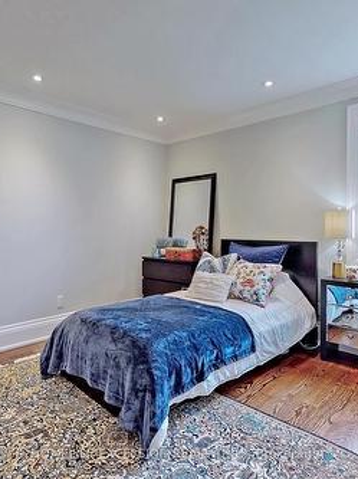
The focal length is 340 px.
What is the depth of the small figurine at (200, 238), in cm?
454.1
